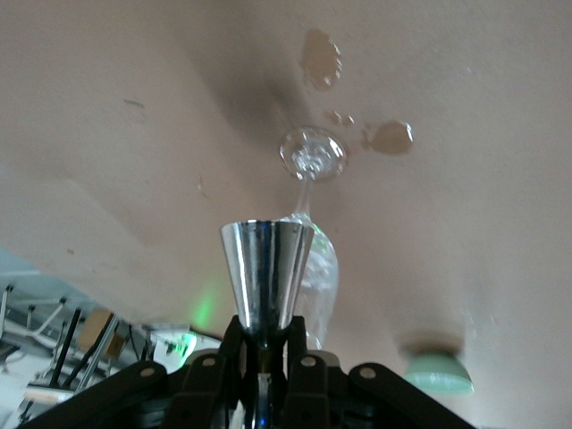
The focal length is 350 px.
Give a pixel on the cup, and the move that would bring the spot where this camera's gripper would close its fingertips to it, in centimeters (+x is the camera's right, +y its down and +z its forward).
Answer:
[264, 274], offset (0.1, -4.1, -3.3)

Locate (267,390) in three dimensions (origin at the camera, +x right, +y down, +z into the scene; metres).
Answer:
(-0.008, 0.066, 0.132)

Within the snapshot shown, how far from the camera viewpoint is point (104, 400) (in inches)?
3.79

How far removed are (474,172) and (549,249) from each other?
16.9 cm

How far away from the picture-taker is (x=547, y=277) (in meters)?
0.456

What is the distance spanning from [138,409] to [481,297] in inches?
21.27

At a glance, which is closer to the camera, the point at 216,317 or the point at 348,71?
the point at 348,71

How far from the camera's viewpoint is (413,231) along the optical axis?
42.9cm

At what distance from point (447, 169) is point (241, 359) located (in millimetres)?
291

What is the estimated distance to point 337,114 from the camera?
318mm

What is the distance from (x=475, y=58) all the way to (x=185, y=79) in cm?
24.2

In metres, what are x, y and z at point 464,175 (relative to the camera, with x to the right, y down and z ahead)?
(0.177, -0.043, 0.347)

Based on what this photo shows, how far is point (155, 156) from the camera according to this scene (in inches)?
15.81

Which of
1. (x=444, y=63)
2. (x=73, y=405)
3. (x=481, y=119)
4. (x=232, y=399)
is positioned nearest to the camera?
(x=73, y=405)

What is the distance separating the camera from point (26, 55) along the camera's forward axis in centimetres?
32.3

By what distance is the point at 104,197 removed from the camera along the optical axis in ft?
1.578

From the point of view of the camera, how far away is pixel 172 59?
30.2 cm

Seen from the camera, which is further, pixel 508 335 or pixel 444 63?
pixel 508 335
